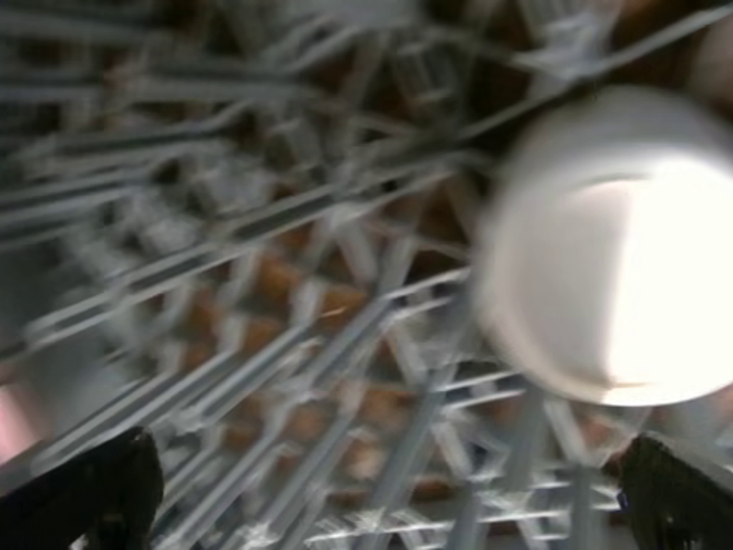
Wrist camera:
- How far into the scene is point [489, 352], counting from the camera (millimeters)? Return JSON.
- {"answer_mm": 211}
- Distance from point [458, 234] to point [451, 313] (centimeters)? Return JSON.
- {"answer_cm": 3.6}
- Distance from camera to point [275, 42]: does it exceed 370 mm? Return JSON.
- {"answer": false}
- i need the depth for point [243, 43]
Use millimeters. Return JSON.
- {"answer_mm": 215}
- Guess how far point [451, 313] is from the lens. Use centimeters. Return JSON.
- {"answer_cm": 21.7}
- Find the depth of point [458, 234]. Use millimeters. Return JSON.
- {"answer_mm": 206}
